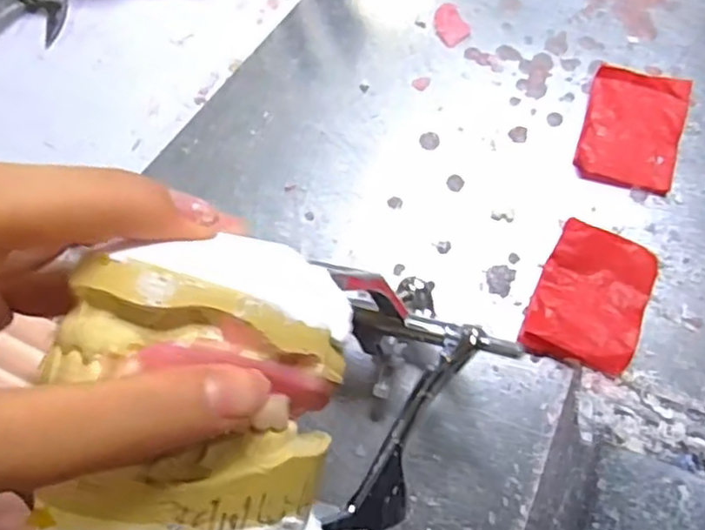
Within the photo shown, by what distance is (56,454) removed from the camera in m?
0.128

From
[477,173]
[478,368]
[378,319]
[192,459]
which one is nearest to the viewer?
[192,459]

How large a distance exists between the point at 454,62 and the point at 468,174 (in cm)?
5.7

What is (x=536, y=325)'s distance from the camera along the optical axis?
0.246 meters

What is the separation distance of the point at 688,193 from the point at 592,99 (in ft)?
0.186

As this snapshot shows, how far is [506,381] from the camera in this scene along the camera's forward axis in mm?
249

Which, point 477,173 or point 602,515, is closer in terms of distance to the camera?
point 602,515

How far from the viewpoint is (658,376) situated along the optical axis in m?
0.241

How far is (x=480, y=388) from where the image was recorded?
0.249 meters

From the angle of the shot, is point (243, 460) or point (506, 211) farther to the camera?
point (506, 211)

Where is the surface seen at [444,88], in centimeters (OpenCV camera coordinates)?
(4.1, -7.8, 29.3)

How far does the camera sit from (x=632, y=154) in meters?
0.270

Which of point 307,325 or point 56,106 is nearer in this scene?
point 307,325

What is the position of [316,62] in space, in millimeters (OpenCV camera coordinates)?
(-16, -92, 305)

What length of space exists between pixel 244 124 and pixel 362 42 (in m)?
0.066

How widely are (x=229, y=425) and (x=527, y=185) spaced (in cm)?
17.7

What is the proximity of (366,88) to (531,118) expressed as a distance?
74mm

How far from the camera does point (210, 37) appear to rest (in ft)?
1.047

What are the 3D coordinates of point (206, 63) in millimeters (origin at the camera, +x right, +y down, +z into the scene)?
(-66, -93, 314)

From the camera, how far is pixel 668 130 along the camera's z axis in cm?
27.3

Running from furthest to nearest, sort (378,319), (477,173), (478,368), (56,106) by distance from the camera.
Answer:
1. (56,106)
2. (477,173)
3. (478,368)
4. (378,319)

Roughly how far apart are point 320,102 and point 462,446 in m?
0.157

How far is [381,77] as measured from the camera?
29.8cm
